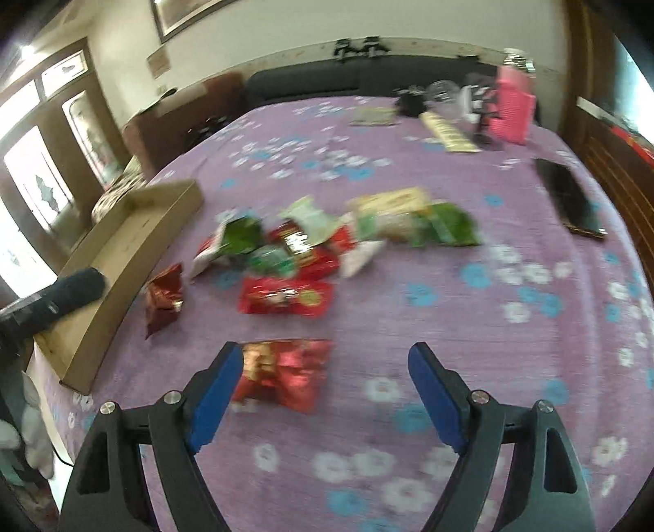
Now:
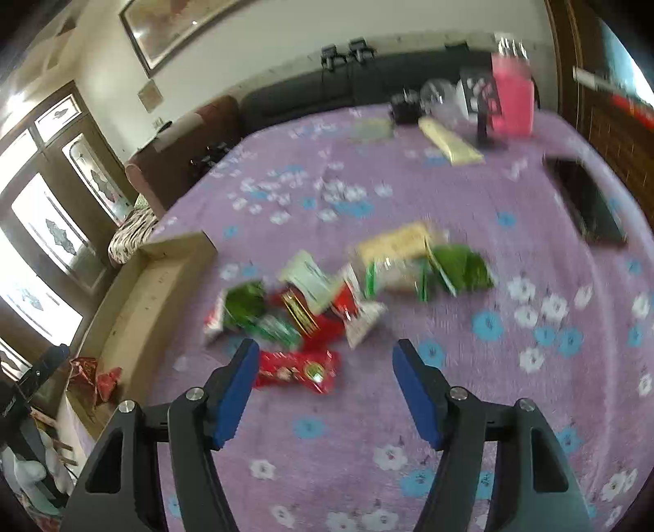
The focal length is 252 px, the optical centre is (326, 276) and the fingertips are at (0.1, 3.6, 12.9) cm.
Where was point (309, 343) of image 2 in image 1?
[304, 272]
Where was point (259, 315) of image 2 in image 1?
[255, 248]
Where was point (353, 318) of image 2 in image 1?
[350, 251]
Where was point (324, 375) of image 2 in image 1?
[318, 301]
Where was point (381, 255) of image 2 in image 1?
[378, 208]
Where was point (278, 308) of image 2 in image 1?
[275, 242]
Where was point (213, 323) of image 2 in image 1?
[209, 248]
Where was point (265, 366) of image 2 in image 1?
[258, 292]
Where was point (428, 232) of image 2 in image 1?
[423, 196]
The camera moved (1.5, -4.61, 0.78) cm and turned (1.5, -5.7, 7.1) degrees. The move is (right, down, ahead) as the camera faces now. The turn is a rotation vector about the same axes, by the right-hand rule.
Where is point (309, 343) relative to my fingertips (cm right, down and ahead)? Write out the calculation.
Match in image 1: (304, 272)
Lens distortion: small
Corrected for the turn = (304, 272) rotated by (-1.5, 5.7, -7.1) degrees = (329, 280)
Shift in y = 280 - 343 = -63 px
Pixels from centre = 280 - 276 = 4 px
Depth = (focal length · move down - pixels from centre · move ahead) / shift = (252 · (-4.61) - 4 · 0.78) / (-63) = (-1161.72 - 3.12) / (-63) = -1164.84 / (-63) = 18.5 cm
Right of the camera = (x - centre x) · depth / focal length = (309 - 326) · 18.5 / 252 = -1.2 cm
Down from the camera = (y - centre y) · depth / focal length = (343 - 276) · 18.5 / 252 = 4.9 cm
From the fingertips = (right, down, depth) - fingertips = (-1.2, 4.9, 18.5) - (0.1, 3.6, 12.9) = (-1.3, 1.3, 5.6) cm
Between the fingers? no
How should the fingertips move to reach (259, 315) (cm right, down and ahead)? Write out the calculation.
Match in image 1: (255, 248)
Lens distortion: small
Corrected for the turn = (255, 248) rotated by (-1.5, 5.7, -7.1) degrees = (279, 262)
Shift in y = 262 - 315 = -53 px
Pixels from centre = 262 - 276 = -14 px
Depth = (focal length · move down - pixels from centre · move ahead) / shift = (252 · (-4.61) - (-14) · 0.78) / (-53) = (-1161.72 - (-10.92)) / (-53) = -1150.8 / (-53) = 21.7 cm
Right of the camera ≈ -5.9 cm
Down from the camera ≈ 3.5 cm
From the fingertips = (right, down, depth) - fingertips = (-5.9, 3.5, 21.7) - (0.1, 3.6, 12.9) = (-6.0, -0.1, 8.8) cm
Between the fingers? no
